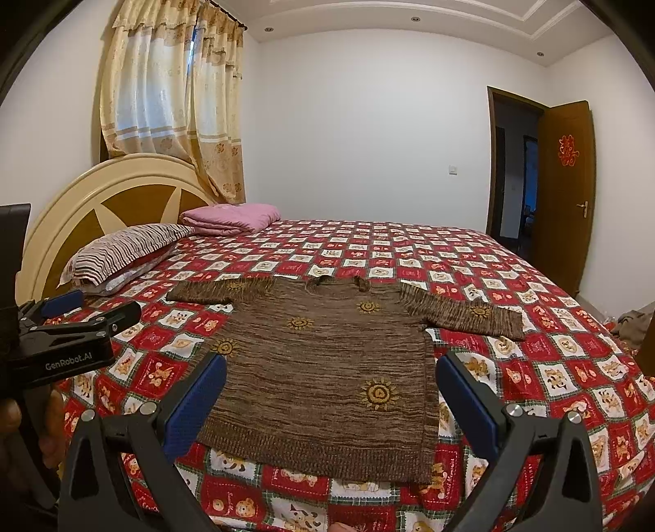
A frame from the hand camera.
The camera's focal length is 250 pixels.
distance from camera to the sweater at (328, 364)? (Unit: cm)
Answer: 39.3 cm
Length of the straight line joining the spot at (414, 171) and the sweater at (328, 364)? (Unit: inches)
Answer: 89.2 in
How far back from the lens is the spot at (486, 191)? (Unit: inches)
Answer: 82.7 in
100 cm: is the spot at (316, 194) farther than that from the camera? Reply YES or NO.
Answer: YES
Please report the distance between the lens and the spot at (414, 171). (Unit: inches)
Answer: 84.6 in
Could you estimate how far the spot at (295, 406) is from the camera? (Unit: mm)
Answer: 319 mm
